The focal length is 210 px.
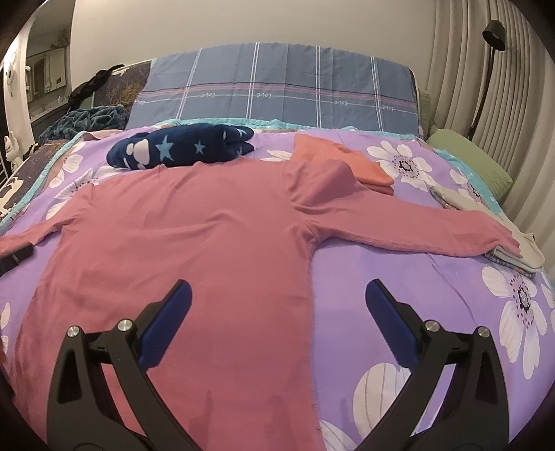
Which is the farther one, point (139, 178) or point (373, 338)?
point (139, 178)

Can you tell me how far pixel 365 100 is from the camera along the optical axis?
85.8cm

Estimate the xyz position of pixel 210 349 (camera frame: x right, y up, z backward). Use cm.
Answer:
(-5.5, -10.4, -14.5)

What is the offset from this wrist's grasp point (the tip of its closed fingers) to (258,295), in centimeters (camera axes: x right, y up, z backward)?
(-1.9, -3.2, -6.0)

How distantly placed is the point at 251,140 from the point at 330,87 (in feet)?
1.84

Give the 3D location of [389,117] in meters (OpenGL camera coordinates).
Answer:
(0.549, 0.510, -0.857)

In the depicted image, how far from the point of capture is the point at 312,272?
8.52 inches

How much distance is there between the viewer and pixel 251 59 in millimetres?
803

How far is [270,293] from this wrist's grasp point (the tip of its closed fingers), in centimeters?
6.9

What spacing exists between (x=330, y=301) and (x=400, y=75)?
4.102 feet

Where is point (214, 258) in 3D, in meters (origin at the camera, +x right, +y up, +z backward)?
(-0.069, -0.041, -0.222)

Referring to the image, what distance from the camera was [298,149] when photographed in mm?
429

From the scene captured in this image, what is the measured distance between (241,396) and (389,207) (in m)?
0.30

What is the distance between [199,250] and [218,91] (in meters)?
0.86

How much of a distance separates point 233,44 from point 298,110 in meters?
0.53

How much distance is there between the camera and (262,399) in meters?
0.12

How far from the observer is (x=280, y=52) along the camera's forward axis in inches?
31.68

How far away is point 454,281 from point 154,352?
0.958 feet

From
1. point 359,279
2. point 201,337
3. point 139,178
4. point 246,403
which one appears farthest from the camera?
point 139,178

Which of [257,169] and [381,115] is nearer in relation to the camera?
[257,169]

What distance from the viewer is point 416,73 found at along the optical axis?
0.94 metres

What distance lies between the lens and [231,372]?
0.13 meters

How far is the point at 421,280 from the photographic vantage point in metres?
0.20

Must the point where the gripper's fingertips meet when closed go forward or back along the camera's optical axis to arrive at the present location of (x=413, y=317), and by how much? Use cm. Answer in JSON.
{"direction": "back", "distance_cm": 6.0}

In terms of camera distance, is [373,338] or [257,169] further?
[257,169]

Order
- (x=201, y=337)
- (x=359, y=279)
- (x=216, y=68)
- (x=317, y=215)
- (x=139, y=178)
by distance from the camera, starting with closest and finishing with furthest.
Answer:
(x=201, y=337) → (x=359, y=279) → (x=317, y=215) → (x=139, y=178) → (x=216, y=68)

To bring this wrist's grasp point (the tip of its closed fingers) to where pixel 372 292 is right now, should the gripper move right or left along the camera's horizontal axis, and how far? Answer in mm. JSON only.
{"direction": "right", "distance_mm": 50}
